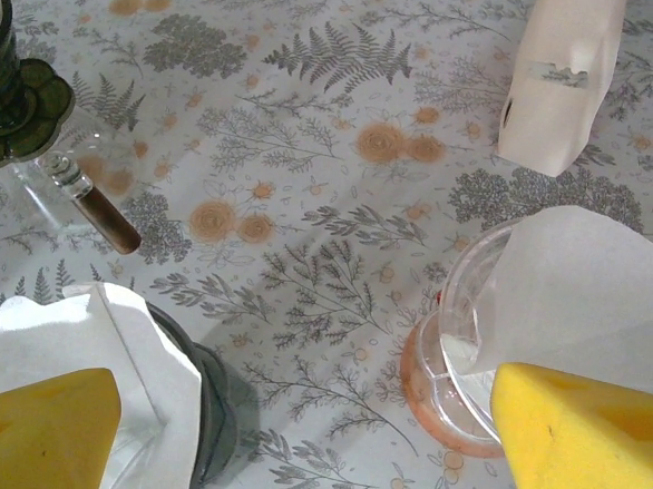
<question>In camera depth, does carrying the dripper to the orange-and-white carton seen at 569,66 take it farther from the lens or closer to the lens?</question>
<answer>farther</answer>
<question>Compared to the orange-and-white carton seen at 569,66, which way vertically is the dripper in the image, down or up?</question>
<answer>down</answer>
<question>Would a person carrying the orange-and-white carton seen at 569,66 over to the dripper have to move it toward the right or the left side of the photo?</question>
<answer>left</answer>
